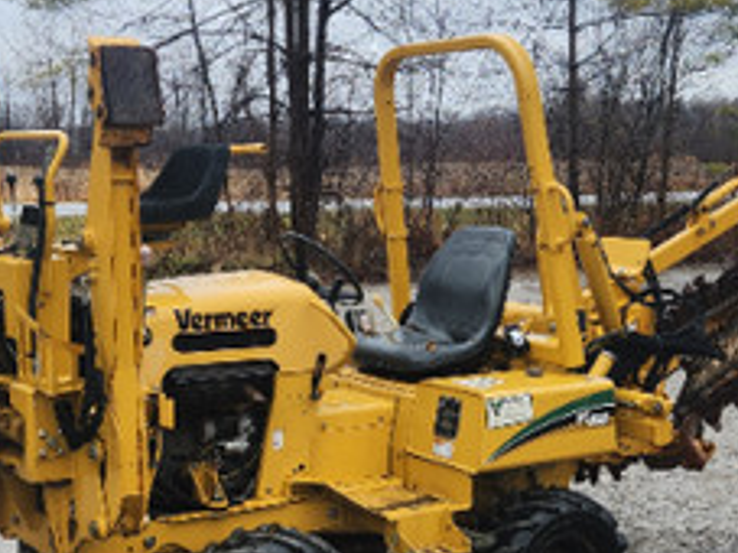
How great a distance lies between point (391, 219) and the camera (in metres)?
6.17

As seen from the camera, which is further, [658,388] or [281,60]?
[281,60]

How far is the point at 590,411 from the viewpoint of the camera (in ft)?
17.5

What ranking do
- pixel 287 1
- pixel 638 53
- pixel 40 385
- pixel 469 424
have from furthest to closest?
pixel 638 53 → pixel 287 1 → pixel 469 424 → pixel 40 385

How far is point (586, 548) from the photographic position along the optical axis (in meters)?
5.21

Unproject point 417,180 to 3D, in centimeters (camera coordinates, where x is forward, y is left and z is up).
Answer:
(2105, -77, 154)

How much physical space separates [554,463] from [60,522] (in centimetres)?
216

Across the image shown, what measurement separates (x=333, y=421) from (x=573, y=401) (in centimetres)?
102

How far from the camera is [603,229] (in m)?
18.9

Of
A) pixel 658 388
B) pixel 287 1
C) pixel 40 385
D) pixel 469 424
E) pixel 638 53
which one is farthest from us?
pixel 638 53

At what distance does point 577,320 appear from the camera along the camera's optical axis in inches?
214

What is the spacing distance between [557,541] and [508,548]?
247 mm

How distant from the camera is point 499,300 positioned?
5.50 metres

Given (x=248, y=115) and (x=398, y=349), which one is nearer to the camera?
(x=398, y=349)

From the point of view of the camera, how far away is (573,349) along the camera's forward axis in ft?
17.8

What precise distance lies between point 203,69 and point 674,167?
32.3ft

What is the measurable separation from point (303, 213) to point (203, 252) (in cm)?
155

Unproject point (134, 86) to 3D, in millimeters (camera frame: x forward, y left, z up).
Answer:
(3940, 721, 583)

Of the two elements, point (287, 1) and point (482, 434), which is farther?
point (287, 1)

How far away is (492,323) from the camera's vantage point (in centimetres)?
548

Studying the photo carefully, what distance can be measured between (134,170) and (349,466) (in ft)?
5.16

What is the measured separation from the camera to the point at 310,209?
16.7 metres

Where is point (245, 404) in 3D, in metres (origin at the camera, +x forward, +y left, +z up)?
(4.69, 0.46, -0.47)
